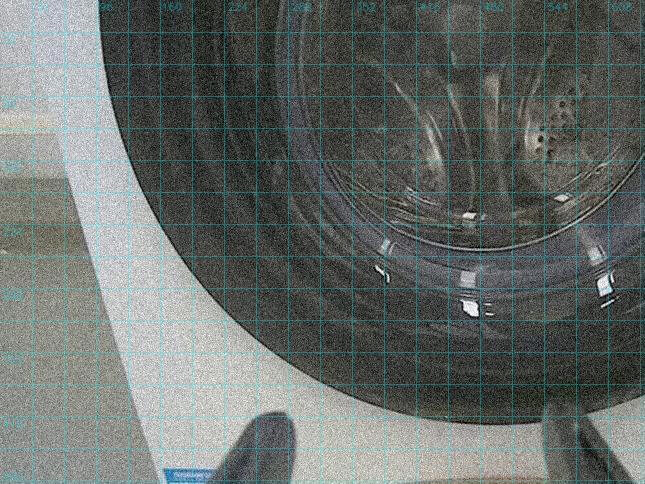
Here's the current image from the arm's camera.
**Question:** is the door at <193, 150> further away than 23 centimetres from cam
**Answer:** yes

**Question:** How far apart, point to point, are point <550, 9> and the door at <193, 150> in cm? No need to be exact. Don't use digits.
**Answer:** twenty-five centimetres

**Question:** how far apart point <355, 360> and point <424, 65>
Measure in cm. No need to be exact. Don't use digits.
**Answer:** twenty-one centimetres

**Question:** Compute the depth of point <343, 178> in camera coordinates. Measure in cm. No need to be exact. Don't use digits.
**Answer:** forty-six centimetres

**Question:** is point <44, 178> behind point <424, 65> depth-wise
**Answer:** yes

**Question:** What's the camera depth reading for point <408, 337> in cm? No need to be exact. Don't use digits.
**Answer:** forty-five centimetres

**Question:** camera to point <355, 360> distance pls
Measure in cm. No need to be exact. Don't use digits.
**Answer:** forty-six centimetres

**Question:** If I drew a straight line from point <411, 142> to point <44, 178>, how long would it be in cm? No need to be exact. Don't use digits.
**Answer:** one hundred twenty-seven centimetres

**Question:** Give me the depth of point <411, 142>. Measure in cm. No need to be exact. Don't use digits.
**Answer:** forty-seven centimetres

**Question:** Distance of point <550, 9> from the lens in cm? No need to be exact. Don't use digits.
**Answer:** forty-two centimetres

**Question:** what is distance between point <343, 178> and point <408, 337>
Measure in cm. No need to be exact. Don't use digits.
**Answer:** twelve centimetres

